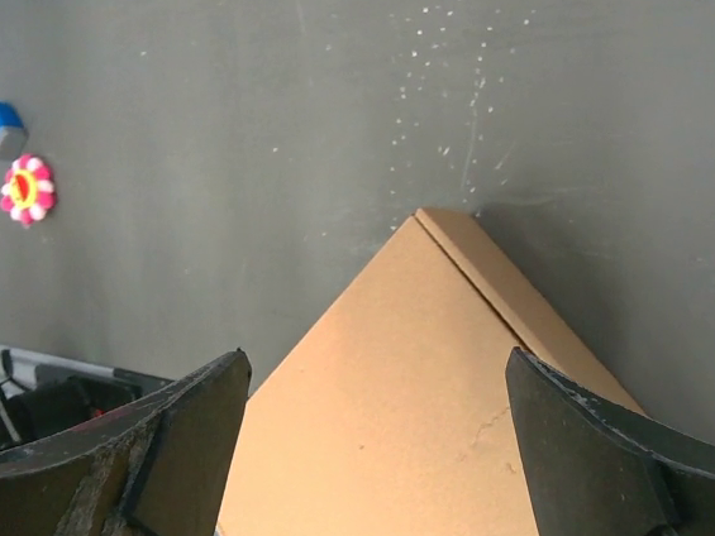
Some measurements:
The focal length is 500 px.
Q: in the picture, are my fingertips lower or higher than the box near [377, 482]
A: higher
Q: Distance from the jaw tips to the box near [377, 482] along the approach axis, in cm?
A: 1.1 cm
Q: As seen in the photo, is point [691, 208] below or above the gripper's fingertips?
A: above
